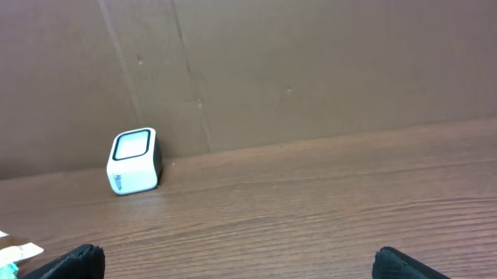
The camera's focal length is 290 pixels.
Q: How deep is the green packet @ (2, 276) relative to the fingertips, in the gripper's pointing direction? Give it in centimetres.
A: 17.3 centimetres
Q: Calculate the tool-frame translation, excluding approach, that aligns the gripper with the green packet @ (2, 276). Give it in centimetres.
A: 28.7 centimetres left, then 20.1 centimetres down
